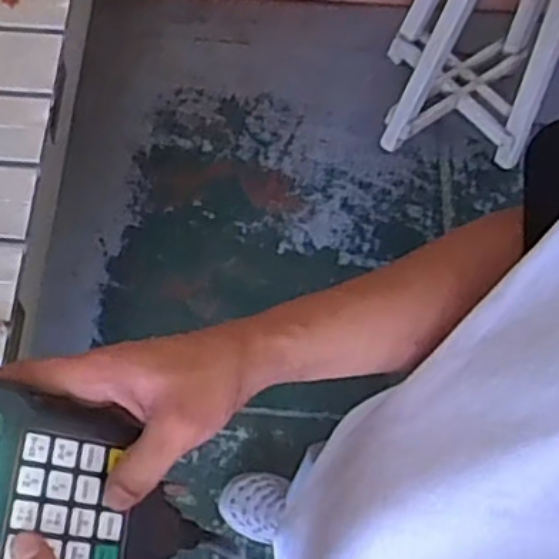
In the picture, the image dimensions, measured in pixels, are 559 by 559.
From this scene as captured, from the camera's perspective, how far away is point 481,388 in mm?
380

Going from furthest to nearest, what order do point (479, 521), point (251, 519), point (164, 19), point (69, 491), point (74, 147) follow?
point (164, 19) > point (74, 147) > point (251, 519) > point (69, 491) > point (479, 521)

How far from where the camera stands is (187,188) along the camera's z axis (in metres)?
1.764

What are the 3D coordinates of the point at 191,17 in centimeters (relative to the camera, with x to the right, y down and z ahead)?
(-21.7, -64.6, 193.2)

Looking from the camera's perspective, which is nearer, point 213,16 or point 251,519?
point 251,519

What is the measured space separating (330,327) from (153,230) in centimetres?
129.6

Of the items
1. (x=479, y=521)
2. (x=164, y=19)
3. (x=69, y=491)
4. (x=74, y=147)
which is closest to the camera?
(x=479, y=521)

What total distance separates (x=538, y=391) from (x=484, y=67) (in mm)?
1644

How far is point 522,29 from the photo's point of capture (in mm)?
1889

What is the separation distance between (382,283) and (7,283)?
50.3 centimetres

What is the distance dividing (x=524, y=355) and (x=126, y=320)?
1.318 m

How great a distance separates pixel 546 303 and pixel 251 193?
1.440m

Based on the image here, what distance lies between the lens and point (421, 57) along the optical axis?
69.12 inches

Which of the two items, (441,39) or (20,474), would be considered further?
(441,39)

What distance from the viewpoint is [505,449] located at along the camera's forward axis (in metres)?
0.339

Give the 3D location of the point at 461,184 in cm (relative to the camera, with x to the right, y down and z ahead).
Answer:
(40.2, -21.4, 183.8)

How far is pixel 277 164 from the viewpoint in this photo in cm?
181.2

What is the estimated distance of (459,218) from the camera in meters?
1.809

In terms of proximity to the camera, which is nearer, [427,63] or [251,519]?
[251,519]

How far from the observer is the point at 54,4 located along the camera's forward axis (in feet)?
3.262

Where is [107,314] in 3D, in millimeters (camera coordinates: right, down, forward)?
(-354, 72, 1611)

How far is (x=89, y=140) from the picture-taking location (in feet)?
5.731

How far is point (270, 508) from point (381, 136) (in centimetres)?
88.0
